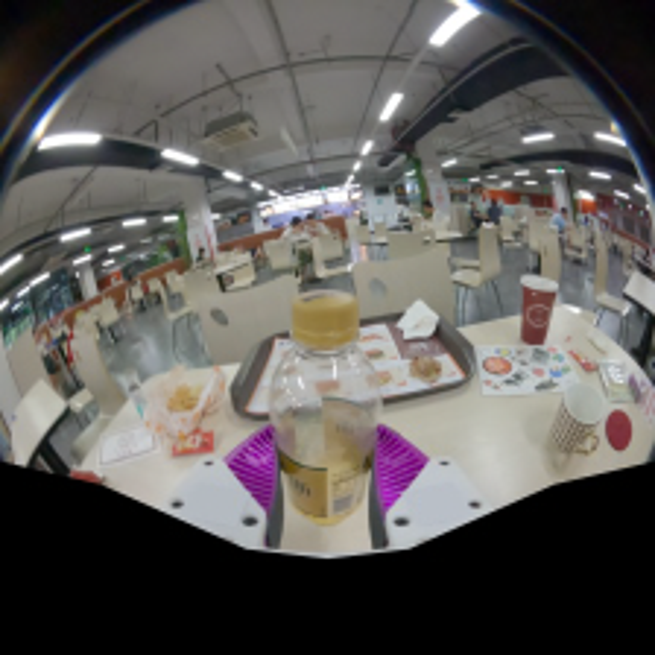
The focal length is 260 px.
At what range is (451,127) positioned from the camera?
4076 mm

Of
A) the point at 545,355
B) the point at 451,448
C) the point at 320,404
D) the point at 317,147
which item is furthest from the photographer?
the point at 317,147

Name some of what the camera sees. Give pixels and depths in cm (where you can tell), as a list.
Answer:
- white table [498,440]: 24.1 cm
- red paper cup [539,308]: 35.3 cm
- dark tray [250,384]: 45.3 cm
- clear plastic bottle [326,440]
- food container [188,396]: 38.5 cm
- printed mat [527,372]: 32.7 cm

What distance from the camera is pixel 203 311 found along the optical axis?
30.15 inches

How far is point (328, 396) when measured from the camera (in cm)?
9.0

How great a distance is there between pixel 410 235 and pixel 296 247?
2482 mm

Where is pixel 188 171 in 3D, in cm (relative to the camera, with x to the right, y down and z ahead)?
(-289.3, -319.2, 391.2)

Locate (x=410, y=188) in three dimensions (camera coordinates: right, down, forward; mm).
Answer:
(2295, -3863, 6173)

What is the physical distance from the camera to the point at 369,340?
0.538 m

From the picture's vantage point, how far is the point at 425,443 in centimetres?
27.7

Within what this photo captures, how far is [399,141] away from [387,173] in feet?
5.575

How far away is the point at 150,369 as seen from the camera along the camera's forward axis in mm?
2443

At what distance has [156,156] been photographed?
2.538m

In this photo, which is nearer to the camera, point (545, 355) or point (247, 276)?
point (545, 355)

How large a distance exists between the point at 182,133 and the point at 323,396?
5065 mm

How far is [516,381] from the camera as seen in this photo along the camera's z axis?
320 millimetres

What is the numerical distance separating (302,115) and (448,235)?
388.1cm

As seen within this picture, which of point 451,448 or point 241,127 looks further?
point 241,127
